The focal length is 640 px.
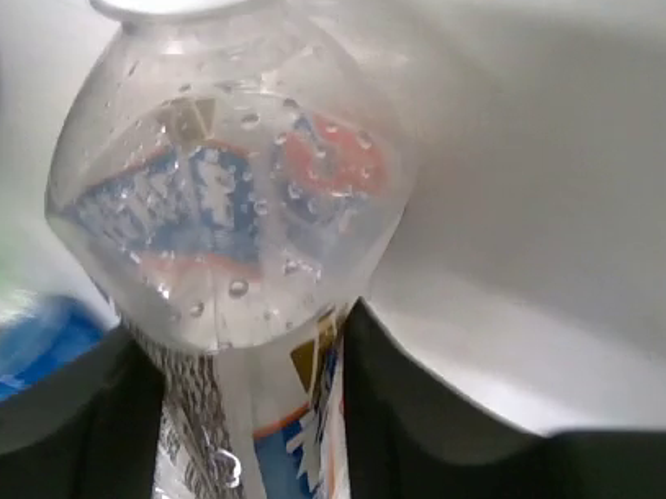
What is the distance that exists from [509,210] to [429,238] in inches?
0.96

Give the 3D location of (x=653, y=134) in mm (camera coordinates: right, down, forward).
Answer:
(57, -20, 117)

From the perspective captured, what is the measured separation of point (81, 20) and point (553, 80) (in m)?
0.122

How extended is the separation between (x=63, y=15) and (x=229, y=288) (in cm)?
11.7

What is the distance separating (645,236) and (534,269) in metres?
0.027

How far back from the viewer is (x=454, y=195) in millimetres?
149

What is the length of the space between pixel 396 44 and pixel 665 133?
0.051 meters

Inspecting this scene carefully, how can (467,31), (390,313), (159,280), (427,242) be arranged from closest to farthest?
(159,280) → (467,31) → (427,242) → (390,313)

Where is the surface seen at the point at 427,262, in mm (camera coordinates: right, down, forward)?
(25, 3, 170)

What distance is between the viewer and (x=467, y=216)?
152 mm

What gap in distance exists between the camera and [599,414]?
8.4cm

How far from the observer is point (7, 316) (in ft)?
1.099

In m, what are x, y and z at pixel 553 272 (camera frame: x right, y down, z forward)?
(0.051, 0.005, 0.152)

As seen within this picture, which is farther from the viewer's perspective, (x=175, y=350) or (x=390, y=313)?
(x=390, y=313)

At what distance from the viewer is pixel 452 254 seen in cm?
16.3

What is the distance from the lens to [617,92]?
0.375ft

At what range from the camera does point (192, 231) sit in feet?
0.309

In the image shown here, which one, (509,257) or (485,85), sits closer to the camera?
(485,85)

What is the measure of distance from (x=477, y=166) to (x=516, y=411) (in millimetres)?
58

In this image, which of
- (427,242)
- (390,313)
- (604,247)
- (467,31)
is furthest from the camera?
(390,313)

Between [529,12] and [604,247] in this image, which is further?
[604,247]

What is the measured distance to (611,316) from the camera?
0.153m

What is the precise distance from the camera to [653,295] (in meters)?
0.143
